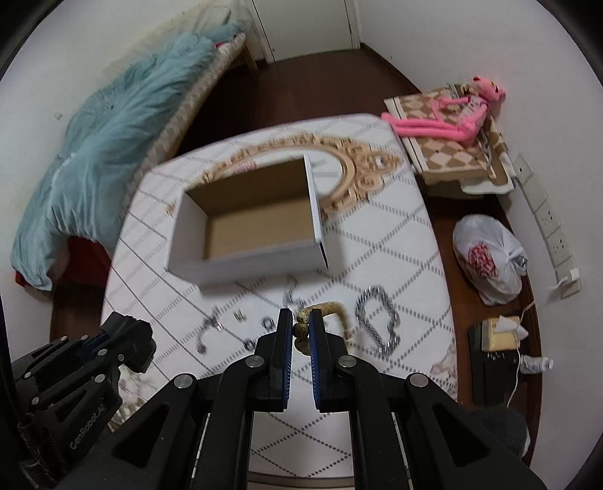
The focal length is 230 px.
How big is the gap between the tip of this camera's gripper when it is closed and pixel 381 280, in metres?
0.151

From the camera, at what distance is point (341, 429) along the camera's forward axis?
0.193 metres

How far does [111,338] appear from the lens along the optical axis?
0.351ft

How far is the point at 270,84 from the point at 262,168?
1679 mm

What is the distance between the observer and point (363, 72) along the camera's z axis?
50.13 inches

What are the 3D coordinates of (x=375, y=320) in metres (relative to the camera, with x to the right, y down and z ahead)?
(0.082, 0.068, 0.234)

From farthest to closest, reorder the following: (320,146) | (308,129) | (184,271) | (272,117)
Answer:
(272,117), (308,129), (320,146), (184,271)

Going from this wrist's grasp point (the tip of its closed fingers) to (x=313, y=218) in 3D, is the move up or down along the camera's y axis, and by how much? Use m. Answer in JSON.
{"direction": "up", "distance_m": 0.072}

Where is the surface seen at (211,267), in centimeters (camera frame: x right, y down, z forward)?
(-9.8, 1.2, 24.5)

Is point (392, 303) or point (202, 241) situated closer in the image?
point (392, 303)

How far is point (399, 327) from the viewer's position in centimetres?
22.5

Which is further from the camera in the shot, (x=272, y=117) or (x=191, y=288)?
(x=272, y=117)

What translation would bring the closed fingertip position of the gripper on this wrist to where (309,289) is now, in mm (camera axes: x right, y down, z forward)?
(10, 1, 136)

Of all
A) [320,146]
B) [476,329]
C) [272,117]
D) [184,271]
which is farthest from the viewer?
[272,117]

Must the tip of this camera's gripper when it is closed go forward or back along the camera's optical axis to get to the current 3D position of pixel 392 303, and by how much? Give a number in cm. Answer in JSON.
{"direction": "forward", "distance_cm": 10.8}

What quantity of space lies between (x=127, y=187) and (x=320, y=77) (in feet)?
5.075

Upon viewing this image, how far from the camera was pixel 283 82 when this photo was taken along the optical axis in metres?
1.394

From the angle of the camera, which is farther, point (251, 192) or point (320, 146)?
point (320, 146)

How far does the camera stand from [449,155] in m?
0.559

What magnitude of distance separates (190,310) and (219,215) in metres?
0.149

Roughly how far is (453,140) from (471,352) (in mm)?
677

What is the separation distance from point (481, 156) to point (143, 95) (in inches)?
45.45

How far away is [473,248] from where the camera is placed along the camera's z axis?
0.516 metres

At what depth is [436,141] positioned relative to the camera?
0.594 meters

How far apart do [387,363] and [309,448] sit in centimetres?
12.9

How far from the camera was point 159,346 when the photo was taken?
27.5cm

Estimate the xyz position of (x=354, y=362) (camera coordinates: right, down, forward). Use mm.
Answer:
(19, 36, 73)
